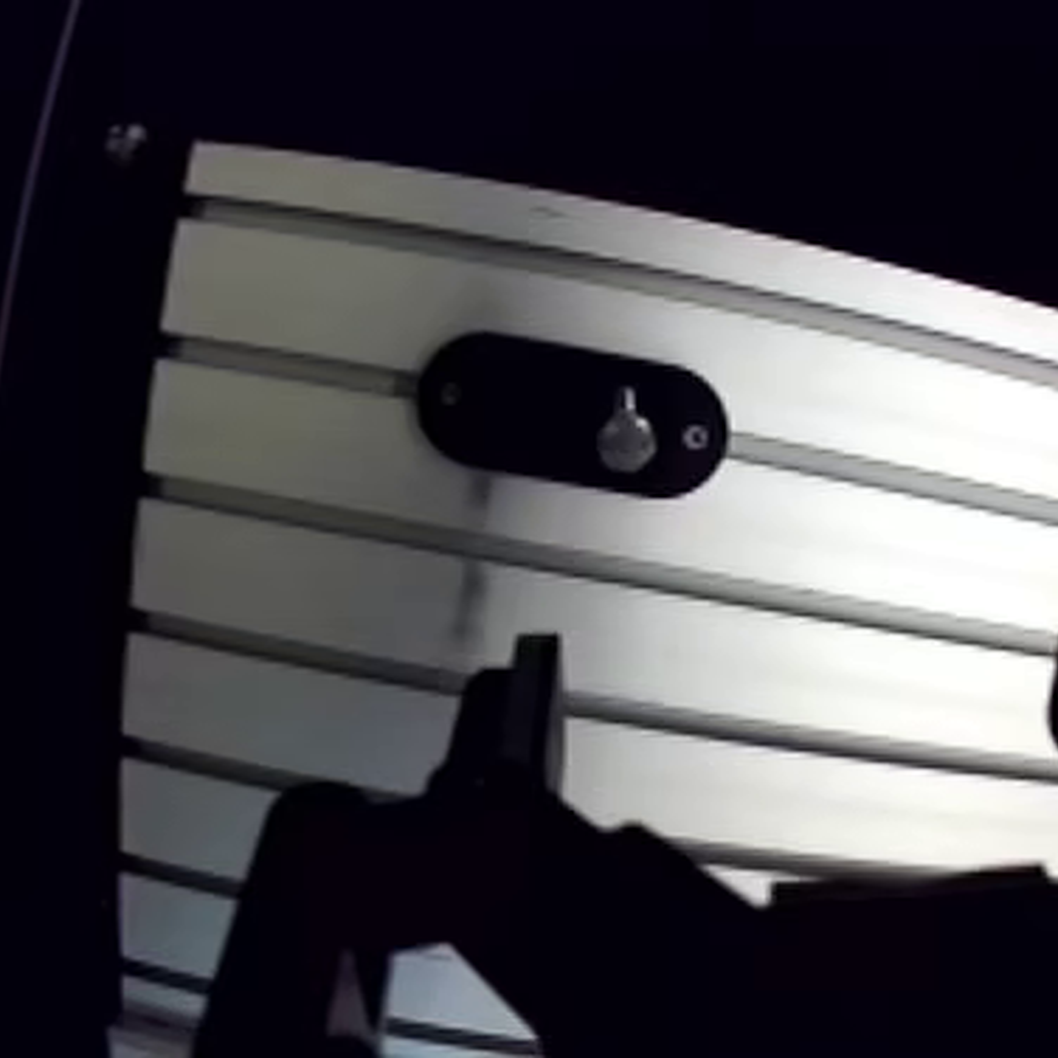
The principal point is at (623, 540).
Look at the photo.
- Identify the bolt and give its position relative to the camera as x, y, z in inches, using the axes x forward, y left, z up.
= [12.4, 0.0, 1.2]
